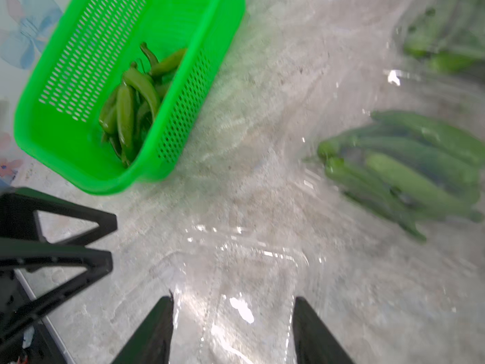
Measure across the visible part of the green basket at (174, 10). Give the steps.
True span ≈ 25.1 cm
Edges: (54, 32), (204, 100)
Span in pixels = √((204 − 54)² + (100 − 32)²) = 165 px
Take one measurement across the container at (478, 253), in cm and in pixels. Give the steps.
True span ≈ 17.4 cm
Edges: (397, 246), (458, 89)
Span in pixels = √((458 − 397)² + (246 − 89)²) = 168 px
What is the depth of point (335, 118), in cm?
28.4
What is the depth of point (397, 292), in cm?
22.4
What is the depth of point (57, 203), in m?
0.189
